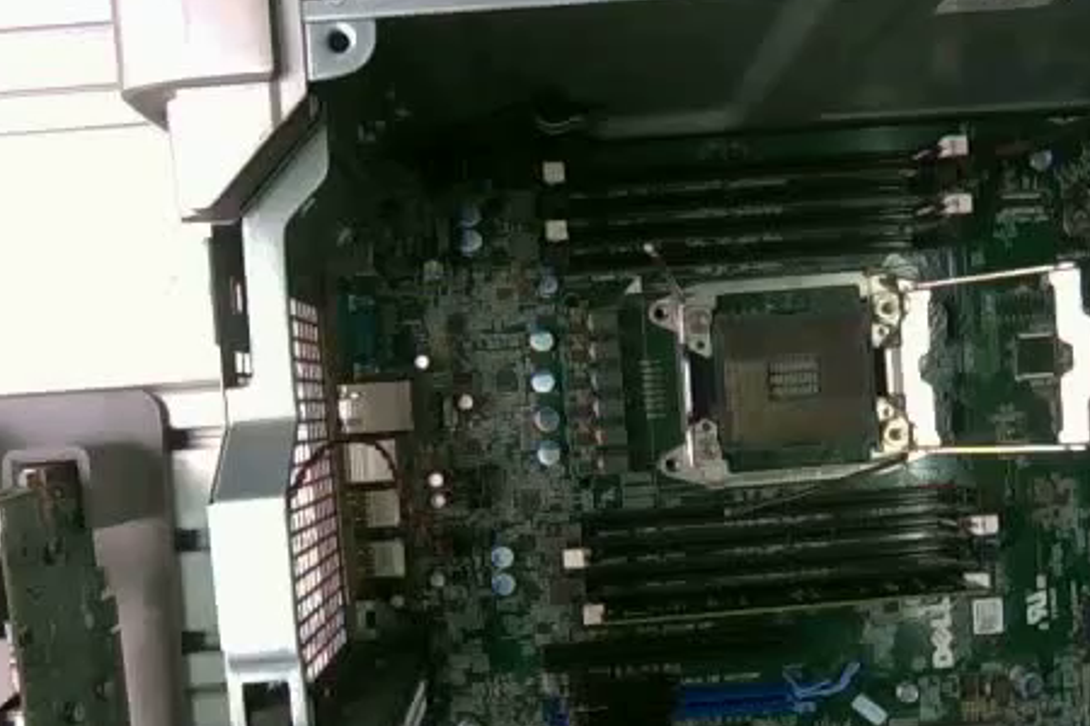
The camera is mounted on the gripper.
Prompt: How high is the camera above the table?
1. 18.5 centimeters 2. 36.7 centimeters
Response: 2

